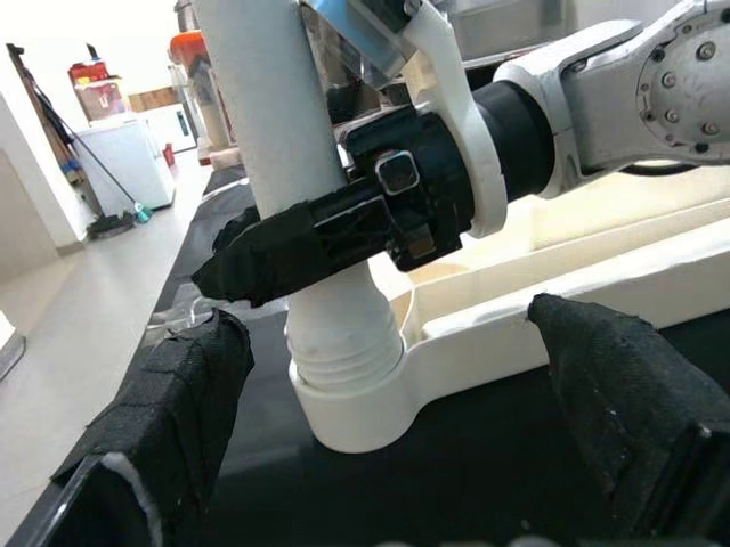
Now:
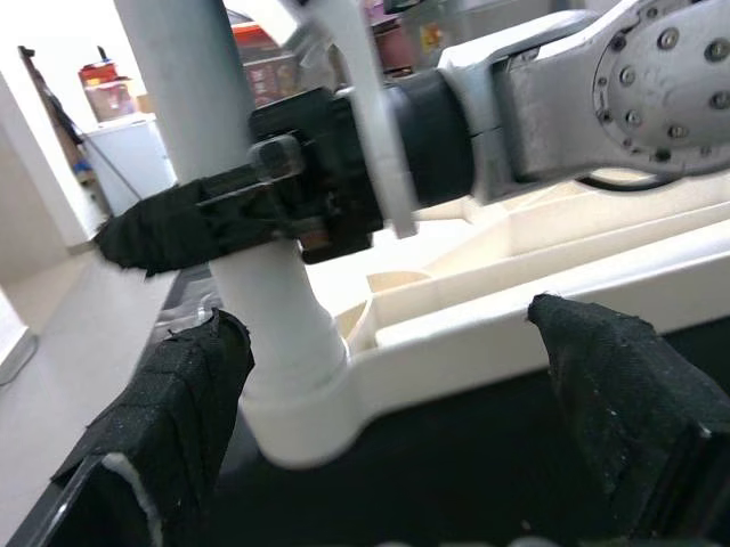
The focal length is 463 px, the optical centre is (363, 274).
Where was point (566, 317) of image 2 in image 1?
on the gripper
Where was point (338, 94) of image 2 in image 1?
moved
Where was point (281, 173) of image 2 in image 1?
moved
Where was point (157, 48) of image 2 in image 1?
moved
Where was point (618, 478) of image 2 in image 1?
on the gripper
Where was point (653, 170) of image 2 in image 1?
moved
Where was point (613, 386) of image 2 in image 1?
on the gripper
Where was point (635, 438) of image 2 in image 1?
on the gripper
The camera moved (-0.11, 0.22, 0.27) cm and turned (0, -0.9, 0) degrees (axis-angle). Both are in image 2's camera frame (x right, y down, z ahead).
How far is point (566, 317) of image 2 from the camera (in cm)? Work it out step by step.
Match in image 1: it moves with the camera, so can't triangulate
Estimated depth ≈ 9.1 cm
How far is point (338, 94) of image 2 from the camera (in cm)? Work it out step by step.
Match in image 1: it moved, so can't triangulate
Estimated depth ≈ 15.3 cm
